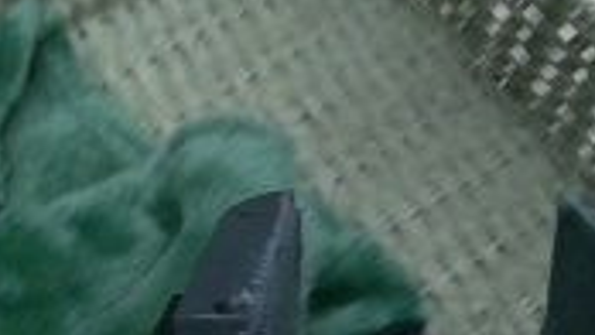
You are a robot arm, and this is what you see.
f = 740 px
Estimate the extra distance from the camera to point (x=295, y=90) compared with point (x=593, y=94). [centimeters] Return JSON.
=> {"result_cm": 5.6}
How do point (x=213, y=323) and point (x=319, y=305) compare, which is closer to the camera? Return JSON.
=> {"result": "point (x=213, y=323)"}
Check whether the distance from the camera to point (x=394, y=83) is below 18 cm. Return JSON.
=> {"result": false}
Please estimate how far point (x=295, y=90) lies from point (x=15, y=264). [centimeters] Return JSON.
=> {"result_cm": 10.9}
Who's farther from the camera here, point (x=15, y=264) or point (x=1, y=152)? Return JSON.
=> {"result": "point (x=1, y=152)"}
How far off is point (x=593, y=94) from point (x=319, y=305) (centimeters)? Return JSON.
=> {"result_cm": 10.0}
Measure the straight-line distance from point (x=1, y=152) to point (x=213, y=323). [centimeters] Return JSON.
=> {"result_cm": 19.9}
